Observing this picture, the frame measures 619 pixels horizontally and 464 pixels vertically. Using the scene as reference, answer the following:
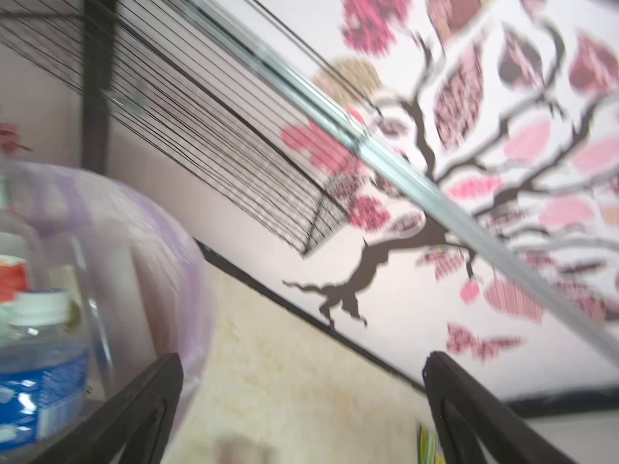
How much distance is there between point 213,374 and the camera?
482 millimetres

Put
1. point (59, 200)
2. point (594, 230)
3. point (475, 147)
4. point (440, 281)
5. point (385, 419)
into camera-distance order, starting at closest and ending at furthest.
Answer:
point (59, 200), point (475, 147), point (594, 230), point (440, 281), point (385, 419)

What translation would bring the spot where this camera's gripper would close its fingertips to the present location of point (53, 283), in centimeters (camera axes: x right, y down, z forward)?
(-19.8, -0.9, 10.4)

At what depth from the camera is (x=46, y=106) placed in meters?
0.356

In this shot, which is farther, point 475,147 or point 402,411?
point 402,411

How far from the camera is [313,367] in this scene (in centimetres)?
60.6

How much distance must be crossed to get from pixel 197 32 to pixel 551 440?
1.129 meters

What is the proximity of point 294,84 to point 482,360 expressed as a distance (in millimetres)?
798

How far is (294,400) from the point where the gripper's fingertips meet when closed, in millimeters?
526

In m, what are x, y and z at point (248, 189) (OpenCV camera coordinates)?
(-0.121, -0.079, 0.502)

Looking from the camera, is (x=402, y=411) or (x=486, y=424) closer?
(x=486, y=424)

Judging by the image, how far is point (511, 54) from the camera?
29.5cm

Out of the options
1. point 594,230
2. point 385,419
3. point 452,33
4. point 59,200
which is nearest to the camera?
point 59,200

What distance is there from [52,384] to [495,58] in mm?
499

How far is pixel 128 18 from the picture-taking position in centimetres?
34.1

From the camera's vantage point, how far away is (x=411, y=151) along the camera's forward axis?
39.3cm

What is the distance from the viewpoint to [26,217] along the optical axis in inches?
9.04

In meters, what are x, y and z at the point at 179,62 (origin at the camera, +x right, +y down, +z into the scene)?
(-0.195, -0.238, 0.371)

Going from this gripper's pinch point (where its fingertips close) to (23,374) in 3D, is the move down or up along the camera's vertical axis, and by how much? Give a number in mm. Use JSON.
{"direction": "down", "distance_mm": 38}

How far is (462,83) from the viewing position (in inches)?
12.72

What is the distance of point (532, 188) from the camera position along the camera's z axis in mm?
391

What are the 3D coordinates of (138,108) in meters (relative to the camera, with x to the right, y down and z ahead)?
(-0.296, -0.201, 0.431)

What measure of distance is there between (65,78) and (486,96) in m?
0.580

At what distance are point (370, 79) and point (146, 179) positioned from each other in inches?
18.61

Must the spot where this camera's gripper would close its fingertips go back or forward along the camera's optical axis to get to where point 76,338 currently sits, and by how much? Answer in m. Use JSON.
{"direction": "forward", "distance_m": 0.109}

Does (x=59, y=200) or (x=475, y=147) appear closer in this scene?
(x=59, y=200)
